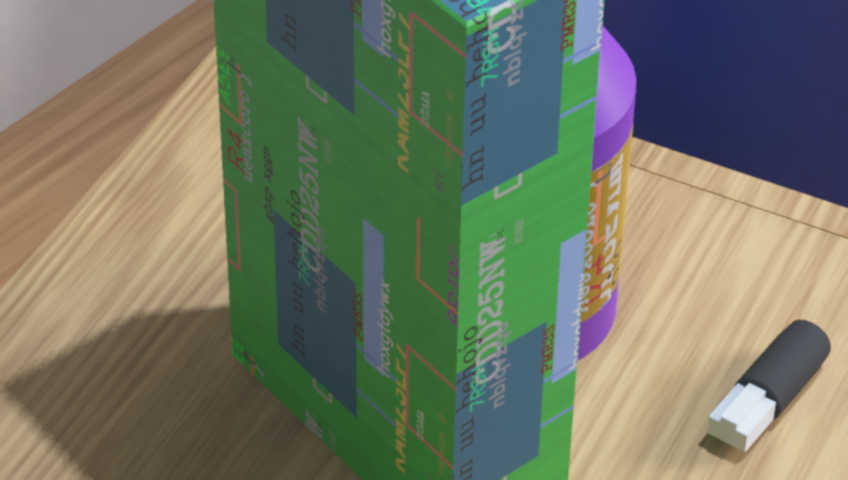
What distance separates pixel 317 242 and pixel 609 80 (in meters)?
0.087

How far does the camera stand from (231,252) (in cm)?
70.4

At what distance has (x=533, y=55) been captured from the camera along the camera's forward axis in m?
0.581

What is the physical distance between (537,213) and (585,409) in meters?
0.118

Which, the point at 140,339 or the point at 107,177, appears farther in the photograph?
the point at 107,177

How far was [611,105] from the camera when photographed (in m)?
0.681

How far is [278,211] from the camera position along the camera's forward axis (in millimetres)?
671

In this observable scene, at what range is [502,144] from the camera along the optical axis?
592mm

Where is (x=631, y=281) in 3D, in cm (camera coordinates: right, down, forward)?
(5.8, 1.2, 75.7)

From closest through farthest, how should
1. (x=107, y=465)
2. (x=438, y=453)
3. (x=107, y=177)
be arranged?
(x=438, y=453) → (x=107, y=465) → (x=107, y=177)

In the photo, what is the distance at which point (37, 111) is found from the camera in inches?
51.27

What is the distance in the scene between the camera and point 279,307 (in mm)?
695

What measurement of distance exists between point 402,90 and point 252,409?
154 millimetres

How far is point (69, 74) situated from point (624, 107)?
0.668m

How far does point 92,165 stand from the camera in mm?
1274

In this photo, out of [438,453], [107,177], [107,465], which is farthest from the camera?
[107,177]

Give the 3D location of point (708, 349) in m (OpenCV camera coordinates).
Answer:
(0.078, 0.030, 0.738)

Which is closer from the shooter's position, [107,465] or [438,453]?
[438,453]

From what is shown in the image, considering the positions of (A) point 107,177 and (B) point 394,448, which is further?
(A) point 107,177

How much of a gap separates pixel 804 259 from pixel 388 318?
166 mm

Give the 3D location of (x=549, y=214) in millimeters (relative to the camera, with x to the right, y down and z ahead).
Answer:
(29, -6, 620)

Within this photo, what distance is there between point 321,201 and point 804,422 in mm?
156

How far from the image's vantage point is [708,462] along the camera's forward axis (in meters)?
0.708
